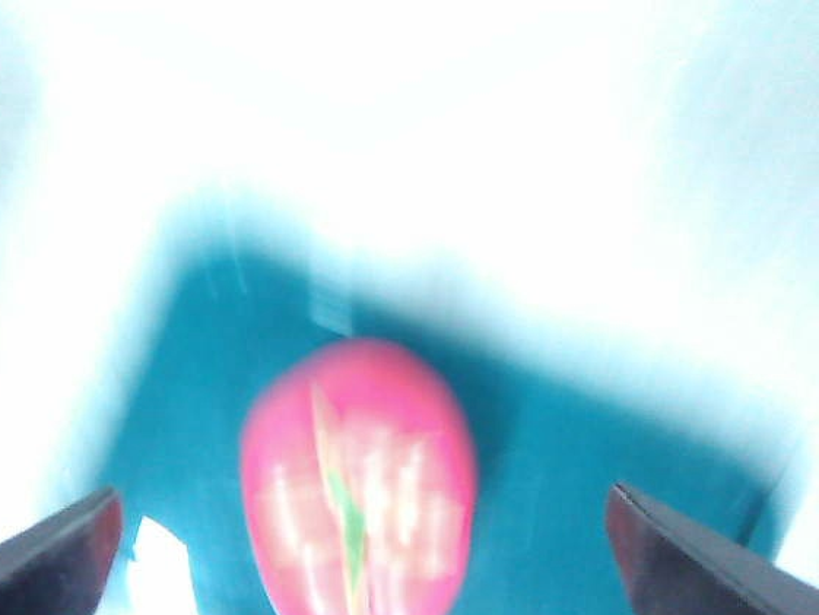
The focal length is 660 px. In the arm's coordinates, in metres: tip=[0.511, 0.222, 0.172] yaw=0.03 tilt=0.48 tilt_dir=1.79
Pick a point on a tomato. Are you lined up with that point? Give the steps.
Tomato: at (361, 498)
Spot straight below the gripper: (389, 473)
Error right in the picture ≈ -0.008 m
Error up in the picture ≈ -0.008 m
Picture right, in the arm's axes = (cos(yaw), sin(yaw)) = (cos(0.03), sin(0.03)) = (1.000, 0.030)
Picture up, in the arm's axes = (-sin(yaw), cos(yaw)) = (-0.030, 1.000)
Move = error right * picture right + error up * picture up = -0.008 * (1.000, 0.030) + (-0.008) * (-0.030, 1.000) = (-0.008, -0.008) m
Target = tip + move = (0.511, 0.222) + (-0.008, -0.008) = (0.503, 0.214) m
Distance to move = sqrt((-0.008)^2 + (-0.008)^2) = 0.011 m
Lined up (within 0.02 m)? 0.011 < 0.02, so yes
